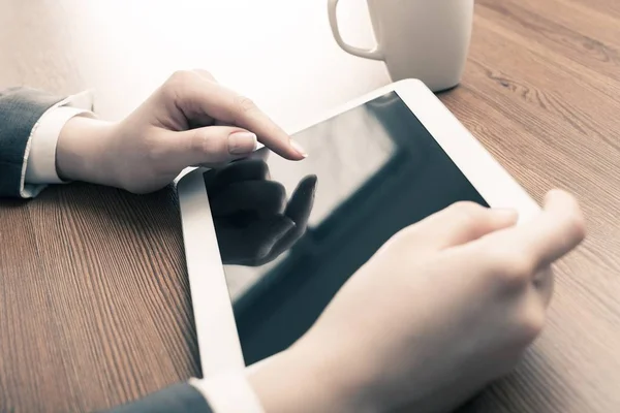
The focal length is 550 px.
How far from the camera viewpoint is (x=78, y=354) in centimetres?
36

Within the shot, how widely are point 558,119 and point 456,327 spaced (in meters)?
0.30

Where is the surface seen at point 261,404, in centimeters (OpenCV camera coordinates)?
(-2, 10, 27)

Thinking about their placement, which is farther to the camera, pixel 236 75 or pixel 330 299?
pixel 236 75

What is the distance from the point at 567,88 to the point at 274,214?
1.03ft

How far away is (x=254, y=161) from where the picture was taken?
0.47 meters

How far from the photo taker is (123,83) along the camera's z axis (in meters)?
0.66

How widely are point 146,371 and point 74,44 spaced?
58 centimetres

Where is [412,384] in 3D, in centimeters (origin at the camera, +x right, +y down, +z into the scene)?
(5, 9, 27)

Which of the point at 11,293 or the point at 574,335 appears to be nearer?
the point at 574,335

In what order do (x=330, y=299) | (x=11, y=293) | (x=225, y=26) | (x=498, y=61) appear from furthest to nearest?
(x=225, y=26)
(x=498, y=61)
(x=11, y=293)
(x=330, y=299)

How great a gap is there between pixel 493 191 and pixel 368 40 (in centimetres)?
36

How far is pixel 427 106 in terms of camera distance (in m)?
0.45

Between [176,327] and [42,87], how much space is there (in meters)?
0.46

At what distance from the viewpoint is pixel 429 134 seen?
43cm

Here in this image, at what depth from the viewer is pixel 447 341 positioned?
27 cm

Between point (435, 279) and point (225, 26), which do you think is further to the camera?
point (225, 26)

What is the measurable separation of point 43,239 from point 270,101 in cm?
26

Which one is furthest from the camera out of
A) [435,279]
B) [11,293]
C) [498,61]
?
[498,61]

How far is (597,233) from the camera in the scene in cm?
38

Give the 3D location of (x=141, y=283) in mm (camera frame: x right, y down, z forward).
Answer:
(-125, 57, 405)

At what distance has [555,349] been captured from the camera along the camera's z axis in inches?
12.4

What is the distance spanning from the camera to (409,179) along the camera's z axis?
396 mm
